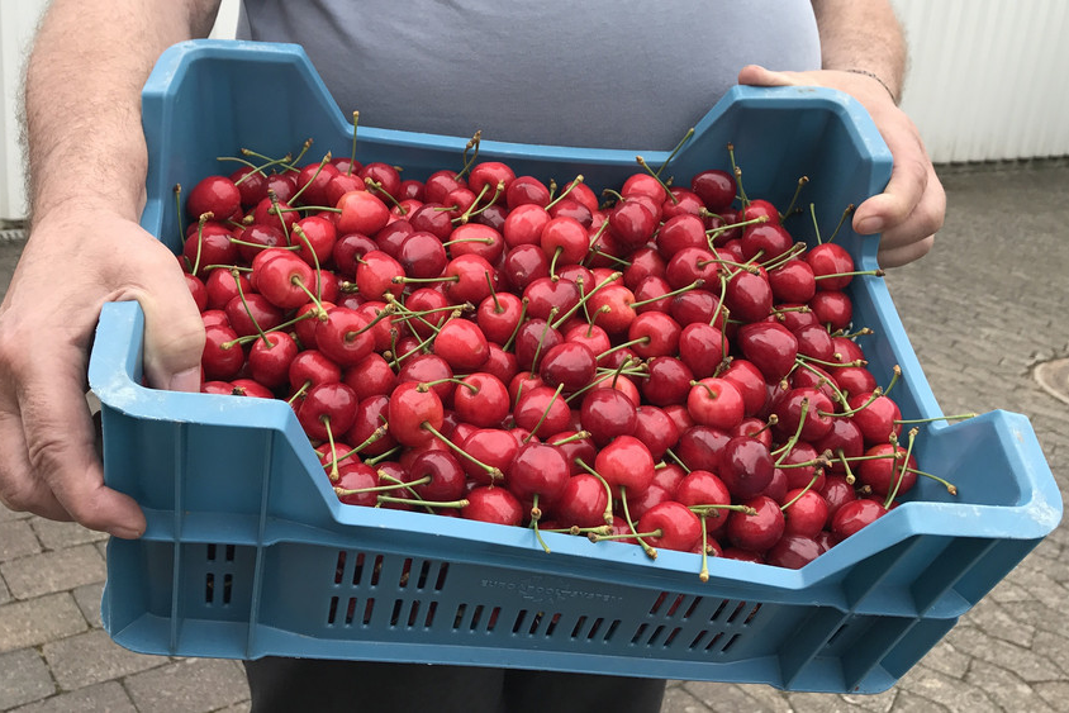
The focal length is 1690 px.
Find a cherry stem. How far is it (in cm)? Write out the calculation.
Location: (383, 486)
Edges: (336, 493), (431, 480)
Span in pixels = √((431 − 336)² + (493 − 480)²) = 96 px
Actual span ≈ 4.1 cm
Distance = focal length × actual span / span in pixels = 1690 × 4.1 / 96 = 72.2 cm
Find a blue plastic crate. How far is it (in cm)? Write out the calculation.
Location: (493, 581)
Edges: (98, 391), (1048, 528)
Span in pixels = √((1048 − 98)² + (528 − 391)²) = 960 px
Actual span ≈ 41.0 cm
Distance = focal length × actual span / span in pixels = 1690 × 41.0 / 960 = 72.2 cm
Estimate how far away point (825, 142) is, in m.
0.97
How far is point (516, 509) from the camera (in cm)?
74.0
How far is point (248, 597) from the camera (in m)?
0.72
